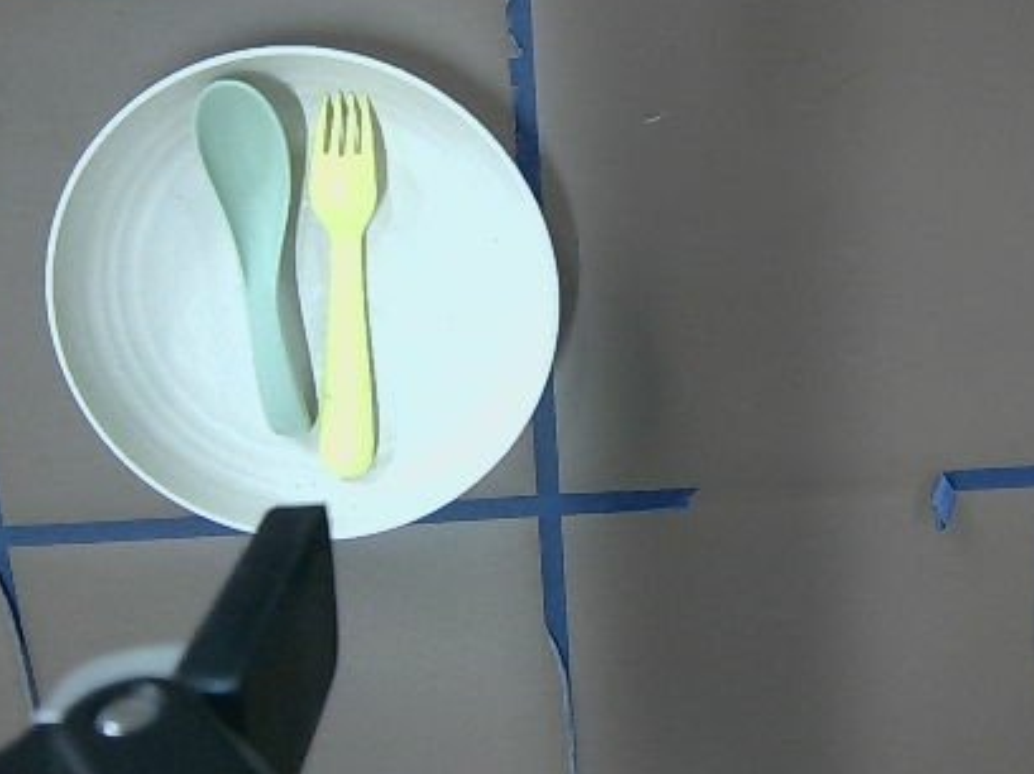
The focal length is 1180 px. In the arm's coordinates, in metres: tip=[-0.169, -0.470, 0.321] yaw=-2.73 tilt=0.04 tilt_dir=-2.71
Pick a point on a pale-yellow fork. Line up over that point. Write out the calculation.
Pale-yellow fork: at (350, 292)
Where the gripper would land: (616, 177)
Gap right in the image ≈ -0.108 m
Gap up in the image ≈ -0.043 m
Image right, in the arm's axes = (cos(yaw), sin(yaw)) = (cos(-2.73), sin(-2.73)) = (-0.916, -0.400)
Image up, in the arm's axes = (-sin(yaw), cos(yaw)) = (0.400, -0.916)
Move = gap right × image right + gap up × image up = -0.108 × (-0.916, -0.400) + (-0.043) × (0.400, -0.916) = (0.082, 0.083) m
New position = tip + move = (-0.169, -0.470) + (0.082, 0.083) = (-0.087, -0.387) m
Length of the move = √(0.082² + 0.083²) = 0.117 m
Lined up before the move (within 0.02 m)? 0.117 ≥ 0.02, so no
